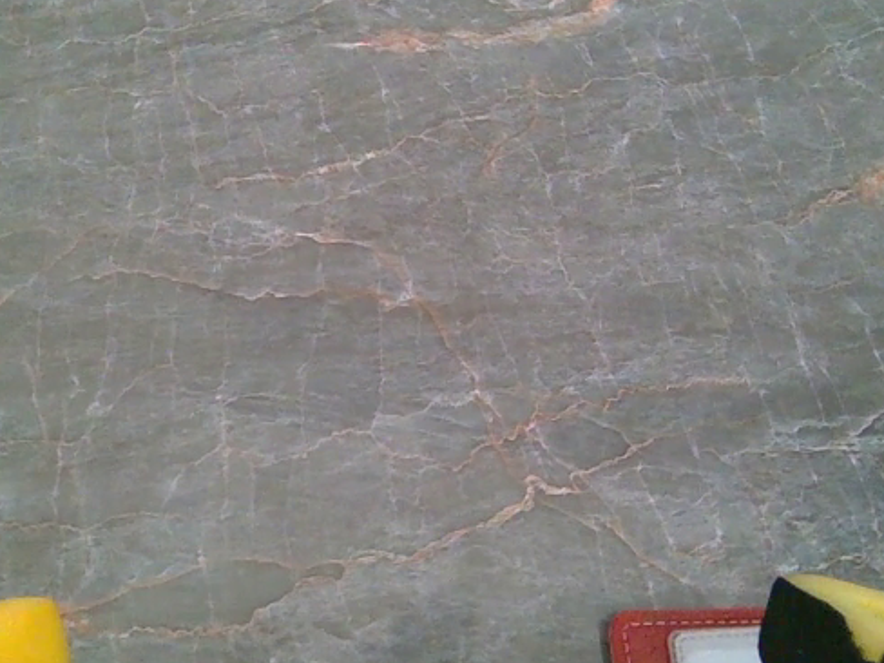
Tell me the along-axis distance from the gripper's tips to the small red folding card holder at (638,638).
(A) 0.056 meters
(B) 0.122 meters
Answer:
(A)
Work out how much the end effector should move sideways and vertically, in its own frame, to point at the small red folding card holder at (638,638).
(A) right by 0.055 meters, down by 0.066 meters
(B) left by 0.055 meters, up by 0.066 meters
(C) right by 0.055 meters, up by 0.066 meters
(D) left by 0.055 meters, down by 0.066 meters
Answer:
(A)
